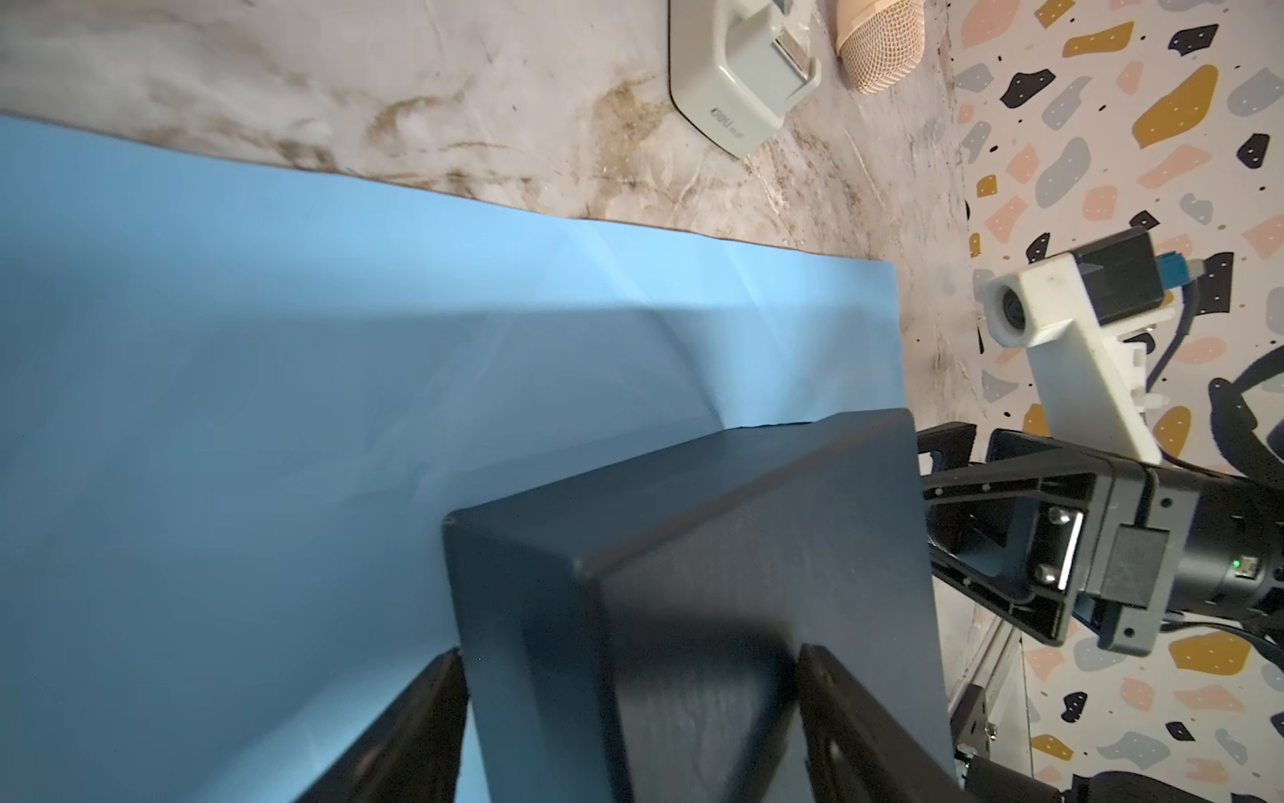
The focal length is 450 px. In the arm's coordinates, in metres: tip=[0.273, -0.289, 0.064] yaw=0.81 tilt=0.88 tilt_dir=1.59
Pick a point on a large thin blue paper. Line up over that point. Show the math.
Large thin blue paper: at (301, 361)
Spot straight below the gripper: (629, 684)
Error right in the image ~ -0.056 m
Error up in the image ~ 0.066 m
Image right, in the arm's axes = (cos(yaw), sin(yaw)) = (cos(0.81), sin(0.81)) = (0.689, 0.724)
Image up, in the arm's axes = (-sin(yaw), cos(yaw)) = (-0.724, 0.689)
Move = error right * image right + error up * image up = -0.056 * (0.689, 0.724) + 0.066 * (-0.724, 0.689) = (-0.086, 0.005) m
New position = tip + move = (0.273, -0.289) + (-0.086, 0.005) = (0.187, -0.284) m
Length of the move = sqrt((-0.086)**2 + 0.005**2) = 0.086 m
Lined up before the move (within 0.02 m)? 0.086 >= 0.02, so no
